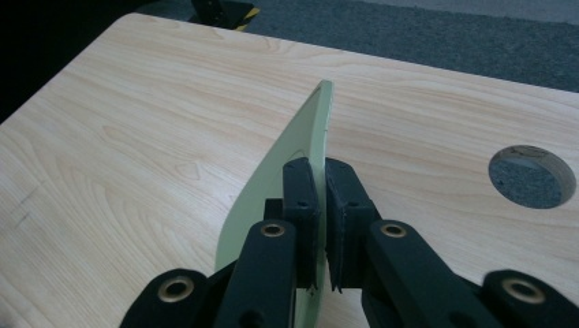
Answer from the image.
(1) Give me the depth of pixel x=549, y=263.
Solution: 176 millimeters
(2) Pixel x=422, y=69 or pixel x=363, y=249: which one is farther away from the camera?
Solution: pixel x=422, y=69
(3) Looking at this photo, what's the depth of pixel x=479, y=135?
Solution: 227 millimeters
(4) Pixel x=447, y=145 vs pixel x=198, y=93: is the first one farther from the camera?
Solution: no
